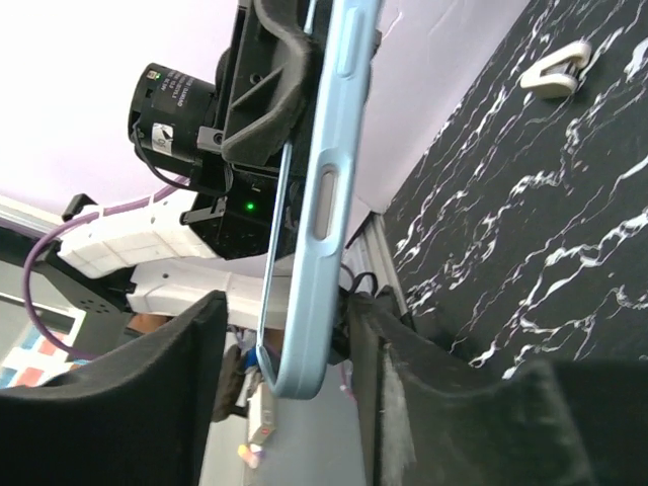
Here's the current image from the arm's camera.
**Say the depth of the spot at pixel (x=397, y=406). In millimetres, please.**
The camera is 77 mm from the spot at pixel (x=397, y=406).

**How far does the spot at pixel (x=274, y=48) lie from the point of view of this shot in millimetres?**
Estimated at 203 mm.

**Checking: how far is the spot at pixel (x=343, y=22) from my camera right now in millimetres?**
Roughly 110 mm from the viewpoint.

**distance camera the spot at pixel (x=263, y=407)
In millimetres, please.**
The camera is 874 mm from the spot at pixel (x=263, y=407).

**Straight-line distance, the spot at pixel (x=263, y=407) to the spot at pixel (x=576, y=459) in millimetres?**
roughly 907 mm

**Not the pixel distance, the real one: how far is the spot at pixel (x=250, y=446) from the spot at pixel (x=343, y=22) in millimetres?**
Somewhere around 922 mm.

